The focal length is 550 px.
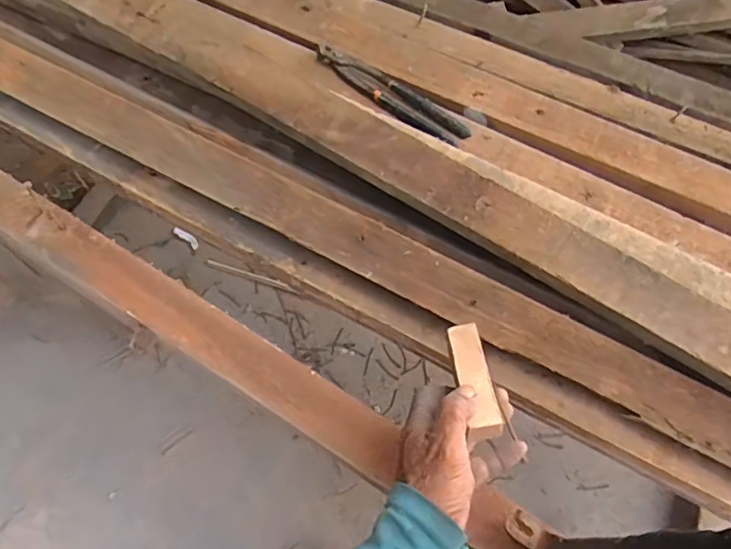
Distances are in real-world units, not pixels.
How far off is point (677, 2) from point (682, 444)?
119.0 centimetres

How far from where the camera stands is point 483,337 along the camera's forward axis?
57.2 cm

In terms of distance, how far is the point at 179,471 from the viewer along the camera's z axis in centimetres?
126.1

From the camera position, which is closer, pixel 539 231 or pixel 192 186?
pixel 539 231

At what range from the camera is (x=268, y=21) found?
0.722 meters

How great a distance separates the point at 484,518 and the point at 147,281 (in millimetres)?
433

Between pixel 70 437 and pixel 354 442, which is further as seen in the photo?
pixel 70 437

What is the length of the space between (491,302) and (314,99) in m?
0.295

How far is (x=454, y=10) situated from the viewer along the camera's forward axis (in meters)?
0.807

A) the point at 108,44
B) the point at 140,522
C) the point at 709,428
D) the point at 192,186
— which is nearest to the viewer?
the point at 709,428

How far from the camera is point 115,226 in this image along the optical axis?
1.437 m

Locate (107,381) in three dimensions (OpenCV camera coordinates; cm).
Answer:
(-62.9, 26.2, 132.8)

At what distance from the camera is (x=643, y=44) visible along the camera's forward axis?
1.338m

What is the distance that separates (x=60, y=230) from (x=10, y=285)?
955 mm

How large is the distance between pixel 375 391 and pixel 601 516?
0.596m

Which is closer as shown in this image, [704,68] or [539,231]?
[539,231]

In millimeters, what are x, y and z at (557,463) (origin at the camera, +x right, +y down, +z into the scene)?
(457, 450, 1300)

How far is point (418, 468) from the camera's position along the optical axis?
393 millimetres

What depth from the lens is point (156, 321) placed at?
589 mm

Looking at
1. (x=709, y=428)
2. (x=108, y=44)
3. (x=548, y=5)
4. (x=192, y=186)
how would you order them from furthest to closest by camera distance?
(x=548, y=5) → (x=108, y=44) → (x=192, y=186) → (x=709, y=428)

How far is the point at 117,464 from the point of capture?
126.1 centimetres

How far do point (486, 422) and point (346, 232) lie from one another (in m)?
0.262

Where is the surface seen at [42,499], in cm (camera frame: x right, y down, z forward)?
(-71.8, 49.8, 120.9)
